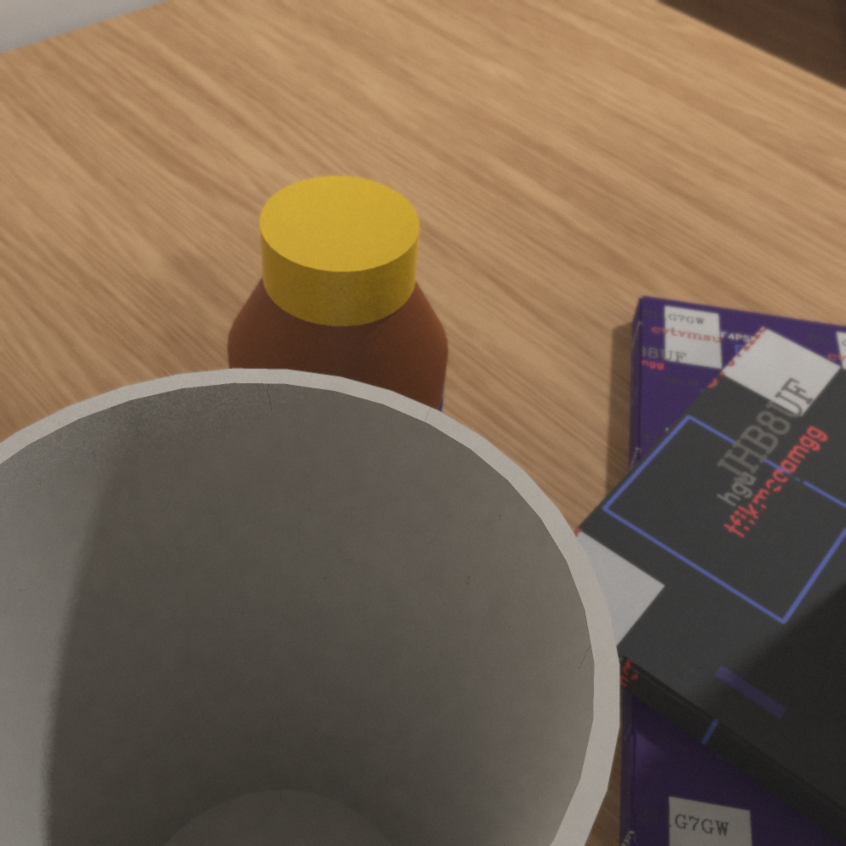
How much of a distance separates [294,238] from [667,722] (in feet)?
0.43

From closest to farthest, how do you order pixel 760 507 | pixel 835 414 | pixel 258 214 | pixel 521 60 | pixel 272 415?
pixel 272 415
pixel 760 507
pixel 835 414
pixel 258 214
pixel 521 60

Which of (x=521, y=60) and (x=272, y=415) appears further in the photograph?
(x=521, y=60)

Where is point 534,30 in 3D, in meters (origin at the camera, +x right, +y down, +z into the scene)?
(0.050, -0.178, 0.470)

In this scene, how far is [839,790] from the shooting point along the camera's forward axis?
0.688 feet

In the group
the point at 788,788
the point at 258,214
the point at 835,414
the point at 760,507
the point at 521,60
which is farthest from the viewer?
the point at 521,60

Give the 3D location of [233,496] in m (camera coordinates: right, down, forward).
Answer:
(-0.030, 0.012, 0.163)

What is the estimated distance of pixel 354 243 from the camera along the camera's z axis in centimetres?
19.1

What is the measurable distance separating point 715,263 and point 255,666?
23.7 centimetres

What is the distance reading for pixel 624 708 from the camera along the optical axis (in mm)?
239

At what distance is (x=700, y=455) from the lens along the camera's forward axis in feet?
0.89

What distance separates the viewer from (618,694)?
11.9 centimetres

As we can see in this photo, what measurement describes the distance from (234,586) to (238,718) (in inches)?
1.50

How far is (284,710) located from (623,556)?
90mm

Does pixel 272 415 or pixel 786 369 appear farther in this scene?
pixel 786 369

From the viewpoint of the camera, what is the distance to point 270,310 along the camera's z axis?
0.657 feet

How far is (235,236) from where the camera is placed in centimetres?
35.3

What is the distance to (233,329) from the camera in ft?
0.71

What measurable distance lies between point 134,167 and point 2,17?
126mm

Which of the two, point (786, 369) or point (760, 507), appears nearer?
point (760, 507)

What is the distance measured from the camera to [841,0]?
7.413 ft

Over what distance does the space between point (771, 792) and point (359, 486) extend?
0.402ft

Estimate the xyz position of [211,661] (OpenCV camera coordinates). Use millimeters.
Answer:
(-38, 43, 188)
